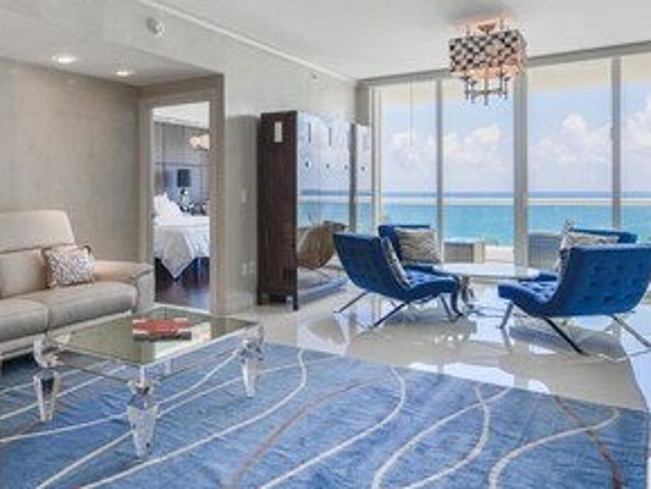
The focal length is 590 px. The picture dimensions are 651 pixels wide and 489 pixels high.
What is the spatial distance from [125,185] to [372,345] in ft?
9.70

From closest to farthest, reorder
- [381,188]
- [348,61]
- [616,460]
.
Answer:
[616,460], [348,61], [381,188]

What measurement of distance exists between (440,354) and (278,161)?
101 inches

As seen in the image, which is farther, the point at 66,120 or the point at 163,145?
the point at 163,145

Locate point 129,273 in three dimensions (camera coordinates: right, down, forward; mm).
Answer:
(-1634, 244, 4691)

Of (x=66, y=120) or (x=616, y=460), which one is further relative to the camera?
(x=66, y=120)

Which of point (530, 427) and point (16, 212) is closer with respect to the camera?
point (530, 427)

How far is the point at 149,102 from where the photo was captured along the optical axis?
5897 millimetres

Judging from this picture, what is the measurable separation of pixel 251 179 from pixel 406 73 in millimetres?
3042

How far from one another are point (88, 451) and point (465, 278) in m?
3.84

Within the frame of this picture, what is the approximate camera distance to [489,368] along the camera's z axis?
4.35m

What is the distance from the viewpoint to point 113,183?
5.70 meters

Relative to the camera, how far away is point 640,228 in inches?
302

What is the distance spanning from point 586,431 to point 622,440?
0.47 ft

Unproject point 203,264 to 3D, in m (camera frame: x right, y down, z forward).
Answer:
(-1.72, 0.27, 8.02)

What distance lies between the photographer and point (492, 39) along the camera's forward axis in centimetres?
548

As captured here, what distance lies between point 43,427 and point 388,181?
6529 mm

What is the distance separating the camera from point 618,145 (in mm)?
7320

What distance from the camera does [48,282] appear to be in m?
4.36

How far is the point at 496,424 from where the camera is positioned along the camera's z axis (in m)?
3.35

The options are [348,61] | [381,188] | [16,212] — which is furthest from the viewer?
[381,188]

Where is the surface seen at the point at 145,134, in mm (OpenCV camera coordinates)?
(-1927, -1175, 5959)

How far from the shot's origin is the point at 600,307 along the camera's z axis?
497cm
